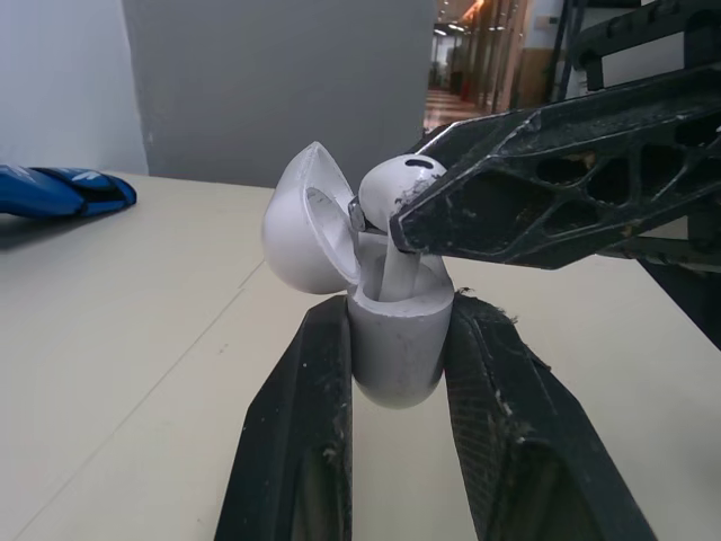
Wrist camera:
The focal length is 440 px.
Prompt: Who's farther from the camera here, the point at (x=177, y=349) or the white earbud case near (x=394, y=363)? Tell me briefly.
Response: It would be the point at (x=177, y=349).

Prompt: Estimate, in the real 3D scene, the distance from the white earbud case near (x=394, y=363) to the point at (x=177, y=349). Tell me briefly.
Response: approx 27cm

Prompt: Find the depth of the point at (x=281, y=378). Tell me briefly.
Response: Looks like 7cm.

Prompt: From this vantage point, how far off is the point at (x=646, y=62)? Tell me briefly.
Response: Estimated at 9cm.

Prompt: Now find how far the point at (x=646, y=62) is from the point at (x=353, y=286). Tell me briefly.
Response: ~7cm

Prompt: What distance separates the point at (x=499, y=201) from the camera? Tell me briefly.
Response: Approximately 7cm.

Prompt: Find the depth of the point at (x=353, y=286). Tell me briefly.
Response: It's roughly 8cm from the lens.

